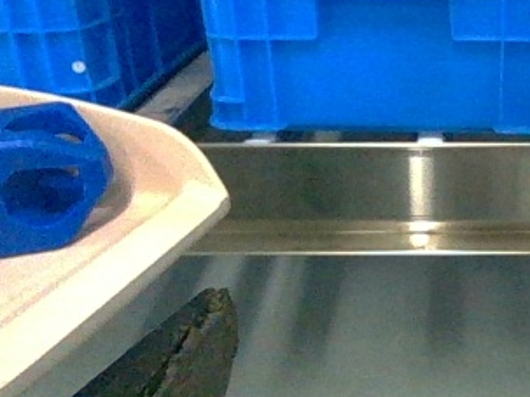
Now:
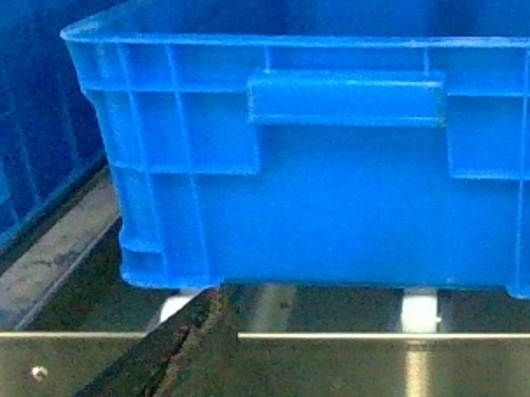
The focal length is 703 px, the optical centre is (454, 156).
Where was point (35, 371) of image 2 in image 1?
hidden
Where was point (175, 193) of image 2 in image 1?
[254, 57]
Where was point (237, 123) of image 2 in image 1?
[300, 1]
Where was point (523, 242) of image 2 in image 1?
[504, 91]
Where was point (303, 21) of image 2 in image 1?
out of view
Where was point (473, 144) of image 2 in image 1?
[467, 15]
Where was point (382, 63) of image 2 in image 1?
out of view
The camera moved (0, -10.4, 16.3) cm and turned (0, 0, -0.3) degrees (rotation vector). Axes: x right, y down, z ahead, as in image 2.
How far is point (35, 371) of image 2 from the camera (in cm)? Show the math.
In image 1: hidden, so can't triangulate
Depth by eye ≈ 38.0 cm
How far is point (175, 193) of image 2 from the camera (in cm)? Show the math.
In image 1: (254, 57)
Lens distortion: small
Without the rotation = (254, 57) rotated by (0, 0, 0.3) degrees = (255, 56)
Shift in y = 56 − 193 = -137 px
Pixels from centre = 56 − 156 = -100 px
Depth = (focal length × move down − pixels from centre × move ahead) / shift = (703 × (-10.4) − (-100) × 16.3) / (-137) = (-7311.2 − (-1630)) / (-137) = -5681.2 / (-137) = 41.5 cm
